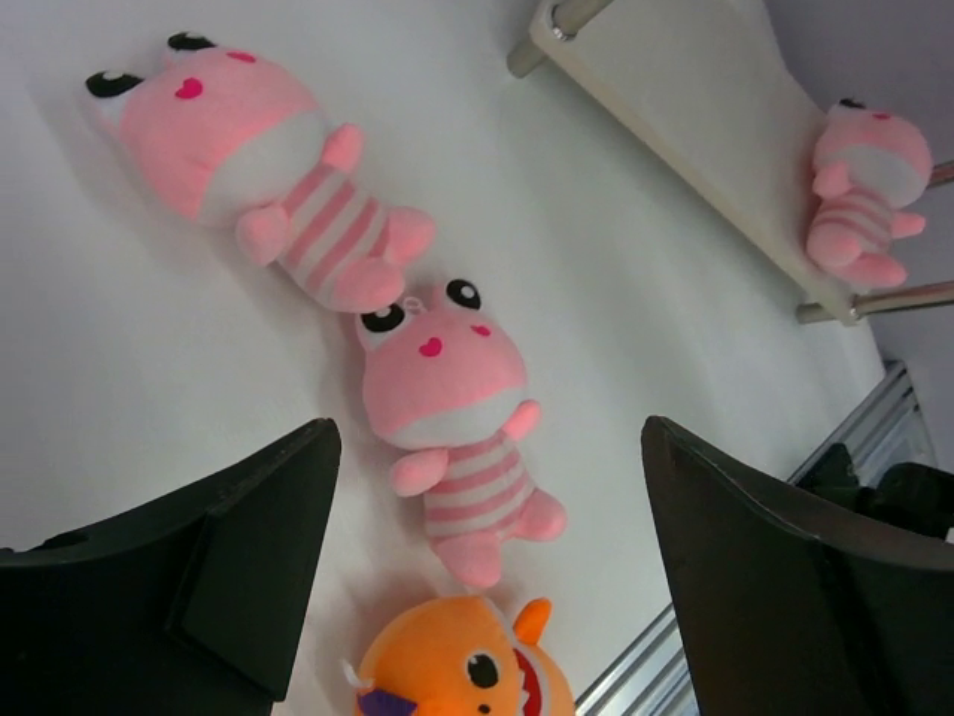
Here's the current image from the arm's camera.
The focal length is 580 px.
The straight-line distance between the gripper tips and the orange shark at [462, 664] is 256 millimetres.
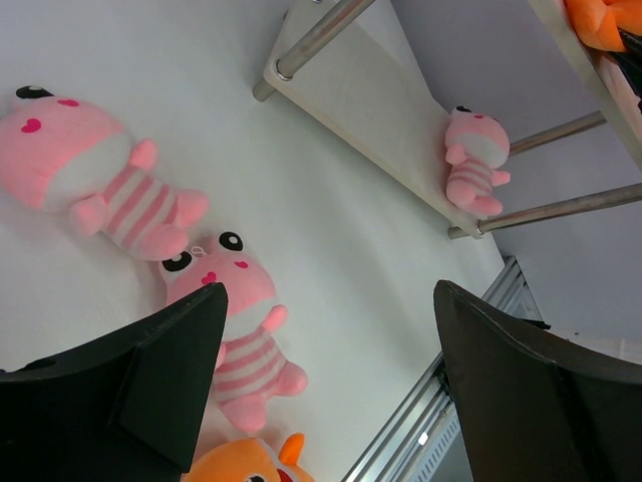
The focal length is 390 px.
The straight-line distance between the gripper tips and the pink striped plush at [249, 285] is 264 millimetres.
